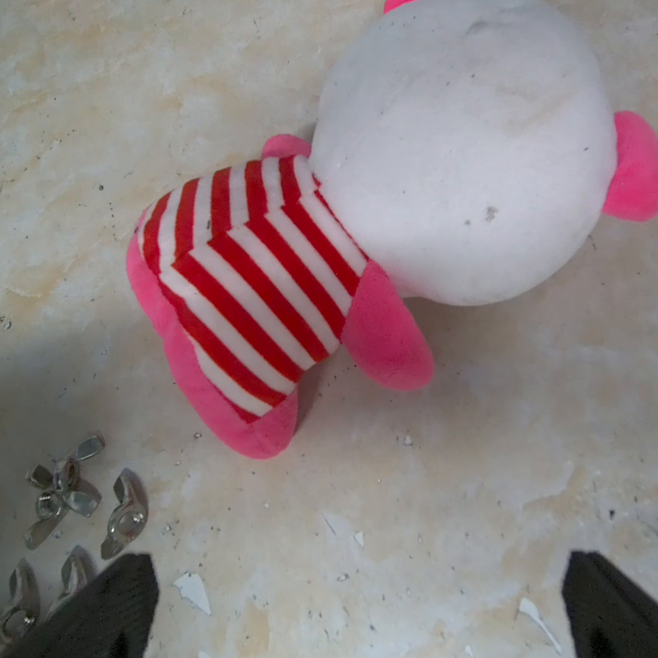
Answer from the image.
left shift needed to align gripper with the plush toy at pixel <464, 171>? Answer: no
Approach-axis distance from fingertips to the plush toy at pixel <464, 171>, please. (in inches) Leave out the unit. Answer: 3.1
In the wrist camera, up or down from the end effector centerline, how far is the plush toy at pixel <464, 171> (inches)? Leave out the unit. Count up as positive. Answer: 2.7
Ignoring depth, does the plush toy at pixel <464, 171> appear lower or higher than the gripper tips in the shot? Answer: higher
